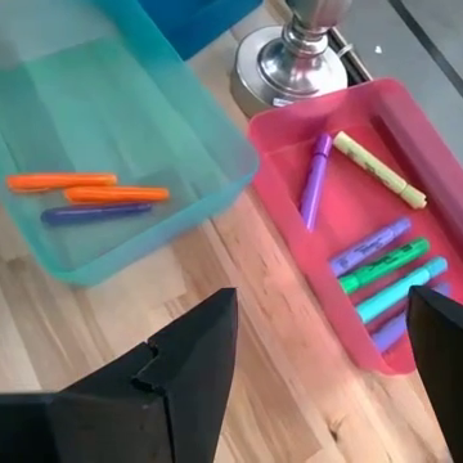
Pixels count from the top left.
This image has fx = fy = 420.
Input: With y measured downward from the top of the image, whose center has the lower y number, the blue marker seen at x=381, y=301 or the yellow plastic marker seen at x=345, y=143?
Output: The yellow plastic marker.
Input: The blue marker seen at x=381, y=301 would end up on which side, left or right, if the picture were turned through 180°?
Output: Left.
